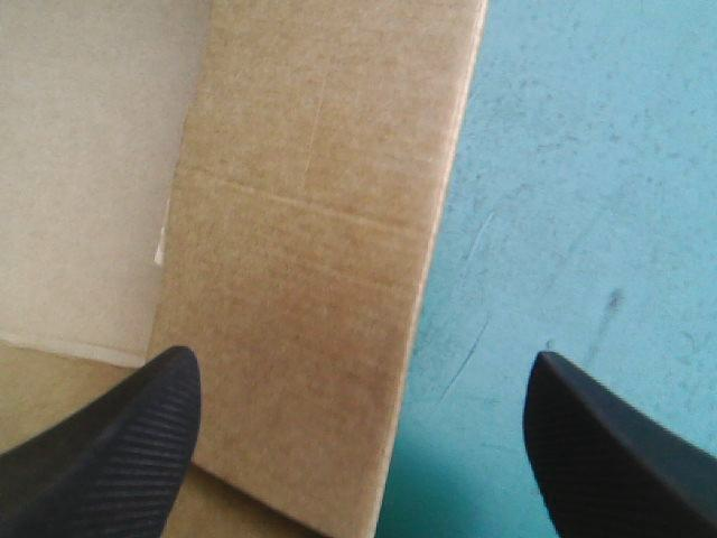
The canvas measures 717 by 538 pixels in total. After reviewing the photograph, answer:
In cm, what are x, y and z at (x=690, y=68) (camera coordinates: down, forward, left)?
(-8.3, 26.8, -16.0)

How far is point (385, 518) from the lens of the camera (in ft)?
0.88

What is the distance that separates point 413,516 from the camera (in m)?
0.27

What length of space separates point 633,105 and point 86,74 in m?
0.26

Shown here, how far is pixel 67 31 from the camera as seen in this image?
0.842 feet

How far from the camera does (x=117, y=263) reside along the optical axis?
260 mm

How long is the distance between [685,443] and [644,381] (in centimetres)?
21.0

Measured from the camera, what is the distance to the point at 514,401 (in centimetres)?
27.0

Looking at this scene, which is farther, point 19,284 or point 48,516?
point 19,284

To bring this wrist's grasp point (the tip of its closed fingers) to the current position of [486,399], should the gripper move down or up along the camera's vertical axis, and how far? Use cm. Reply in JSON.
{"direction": "down", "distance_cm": 4.4}

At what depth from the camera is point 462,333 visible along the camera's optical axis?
26.8 cm

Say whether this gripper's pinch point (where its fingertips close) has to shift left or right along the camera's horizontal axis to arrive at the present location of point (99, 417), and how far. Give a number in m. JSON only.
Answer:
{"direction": "left", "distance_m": 0.042}

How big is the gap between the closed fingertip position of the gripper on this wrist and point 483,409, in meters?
0.17

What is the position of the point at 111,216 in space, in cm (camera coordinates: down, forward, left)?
(-1.2, 25.9, 11.4)

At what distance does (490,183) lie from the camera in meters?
0.27

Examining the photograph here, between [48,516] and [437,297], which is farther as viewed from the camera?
[437,297]

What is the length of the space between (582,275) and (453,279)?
0.06 metres

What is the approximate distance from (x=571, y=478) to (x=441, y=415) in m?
0.17

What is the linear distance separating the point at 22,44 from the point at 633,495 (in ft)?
0.95

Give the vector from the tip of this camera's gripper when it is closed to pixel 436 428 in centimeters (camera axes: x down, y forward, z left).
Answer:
(5.8, 14.7, -3.7)

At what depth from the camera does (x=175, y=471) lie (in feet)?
0.36

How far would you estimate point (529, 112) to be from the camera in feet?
0.87

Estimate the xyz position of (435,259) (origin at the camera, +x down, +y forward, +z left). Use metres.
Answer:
(0.008, 0.267, -0.038)

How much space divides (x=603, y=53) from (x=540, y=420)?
0.21 metres

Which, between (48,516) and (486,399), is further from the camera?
(486,399)
